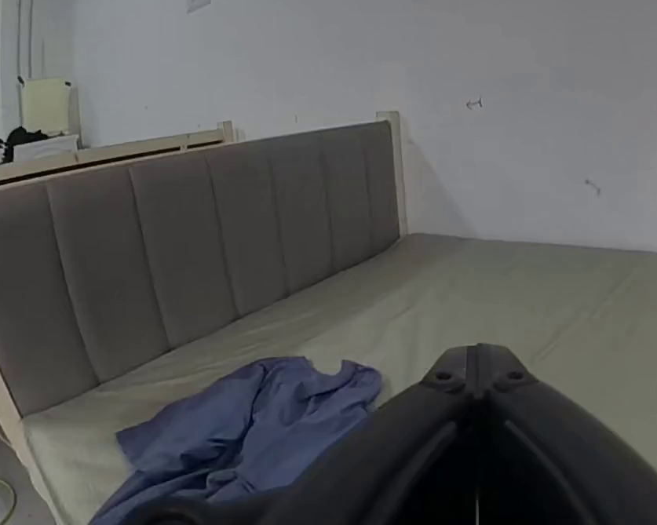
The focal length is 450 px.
Operator: Where along the depth axis is the surface at (134, 324), counting from the camera, in mm? Just the number.
Robot: 801
Operator: How far off is the surface at (625, 128) from whoever took this picture, in mm? Just the number.
Robot: 867
Operator: Is the camera closer to the surface at (525, 18) than to the surface at (302, 63)?
Robot: yes
Operator: Estimate the camera's range to the surface at (542, 144). (Unit: mm) Just the number.
Robot: 1032
